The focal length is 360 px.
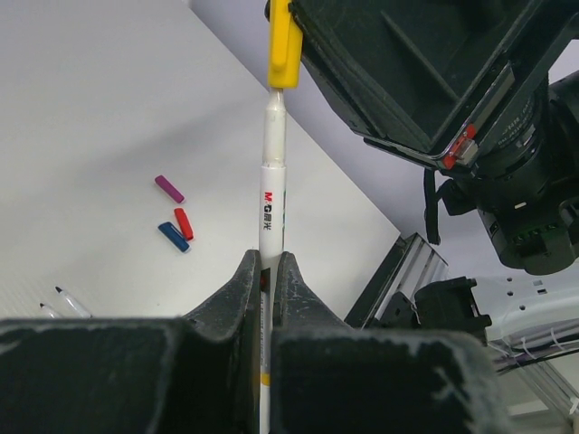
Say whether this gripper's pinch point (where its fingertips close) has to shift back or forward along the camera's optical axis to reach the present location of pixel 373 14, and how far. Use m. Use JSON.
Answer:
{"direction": "back", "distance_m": 0.026}

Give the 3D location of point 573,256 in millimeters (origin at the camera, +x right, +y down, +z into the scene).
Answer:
(197, 26, 242)

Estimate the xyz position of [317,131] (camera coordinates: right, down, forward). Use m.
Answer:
(0.060, -0.186, 0.751)

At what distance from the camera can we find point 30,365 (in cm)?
3.2

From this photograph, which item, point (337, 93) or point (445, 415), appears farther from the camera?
point (337, 93)

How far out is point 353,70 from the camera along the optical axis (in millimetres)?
125

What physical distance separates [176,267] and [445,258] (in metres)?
0.562

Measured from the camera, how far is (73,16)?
53.2 cm

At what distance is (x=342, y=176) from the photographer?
2.312 feet

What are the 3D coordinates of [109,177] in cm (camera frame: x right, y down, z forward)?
(-21.0, -4.9, 41.4)

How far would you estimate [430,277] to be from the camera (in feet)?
2.219

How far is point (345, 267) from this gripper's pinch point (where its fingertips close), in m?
0.422

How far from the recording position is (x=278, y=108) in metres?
0.124

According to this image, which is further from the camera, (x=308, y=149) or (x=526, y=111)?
(x=308, y=149)

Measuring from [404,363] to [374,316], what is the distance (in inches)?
20.85

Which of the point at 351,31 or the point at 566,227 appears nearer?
the point at 351,31

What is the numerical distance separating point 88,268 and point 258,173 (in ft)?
0.966

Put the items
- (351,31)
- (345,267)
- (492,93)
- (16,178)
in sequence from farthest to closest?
(345,267), (16,178), (492,93), (351,31)

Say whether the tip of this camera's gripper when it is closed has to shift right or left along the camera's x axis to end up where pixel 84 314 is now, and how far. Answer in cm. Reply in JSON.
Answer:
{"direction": "left", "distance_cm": 18.6}

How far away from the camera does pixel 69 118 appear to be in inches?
16.82

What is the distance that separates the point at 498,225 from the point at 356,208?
42.0 centimetres

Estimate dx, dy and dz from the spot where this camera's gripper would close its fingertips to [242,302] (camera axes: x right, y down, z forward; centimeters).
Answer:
(-1.4, 0.3, -5.5)

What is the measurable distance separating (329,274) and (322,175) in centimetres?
21.3

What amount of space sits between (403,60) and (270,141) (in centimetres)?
6.1

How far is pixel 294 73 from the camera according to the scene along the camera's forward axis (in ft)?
0.398

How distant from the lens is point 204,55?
67.2 cm

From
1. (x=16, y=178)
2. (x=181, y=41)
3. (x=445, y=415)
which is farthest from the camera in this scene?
(x=181, y=41)
